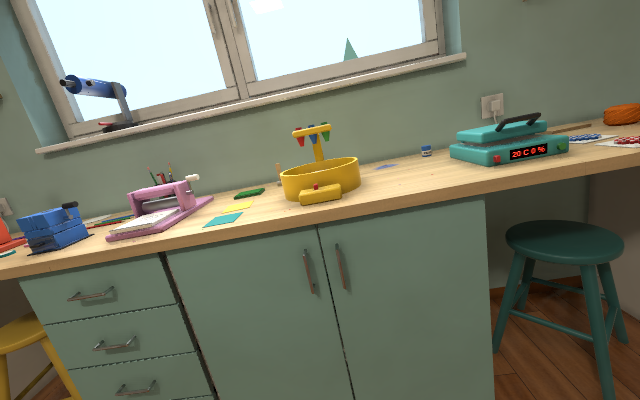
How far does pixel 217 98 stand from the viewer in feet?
4.05

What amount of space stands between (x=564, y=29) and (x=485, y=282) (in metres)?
1.02

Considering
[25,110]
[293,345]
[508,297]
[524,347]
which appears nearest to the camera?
[293,345]

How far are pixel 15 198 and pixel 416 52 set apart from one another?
1933 millimetres

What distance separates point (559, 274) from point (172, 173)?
182.4cm

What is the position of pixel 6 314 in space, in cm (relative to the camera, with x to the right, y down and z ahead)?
(-145.1, 53.0, 125.4)

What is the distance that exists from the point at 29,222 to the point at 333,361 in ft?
3.11

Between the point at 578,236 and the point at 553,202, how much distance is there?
36.2 centimetres

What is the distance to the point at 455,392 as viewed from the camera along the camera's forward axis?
2.552ft

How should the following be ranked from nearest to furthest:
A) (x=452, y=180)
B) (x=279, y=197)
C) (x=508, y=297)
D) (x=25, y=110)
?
(x=452, y=180), (x=279, y=197), (x=508, y=297), (x=25, y=110)

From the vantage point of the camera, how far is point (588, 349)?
38.17 inches

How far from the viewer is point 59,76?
1.24 metres

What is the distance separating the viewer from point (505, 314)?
0.98 metres

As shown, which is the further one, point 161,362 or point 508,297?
point 508,297

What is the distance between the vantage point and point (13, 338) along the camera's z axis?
0.97 meters

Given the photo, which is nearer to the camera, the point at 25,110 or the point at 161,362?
the point at 161,362

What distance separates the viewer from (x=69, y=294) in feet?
2.43

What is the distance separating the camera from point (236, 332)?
75.2 cm

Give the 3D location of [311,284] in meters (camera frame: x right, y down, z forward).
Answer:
(-0.021, 0.207, 0.663)

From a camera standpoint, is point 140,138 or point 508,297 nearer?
point 508,297

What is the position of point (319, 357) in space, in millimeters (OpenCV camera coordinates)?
(-1, 444, 764)

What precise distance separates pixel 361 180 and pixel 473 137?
0.34 m

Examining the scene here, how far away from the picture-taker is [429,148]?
1.02 m
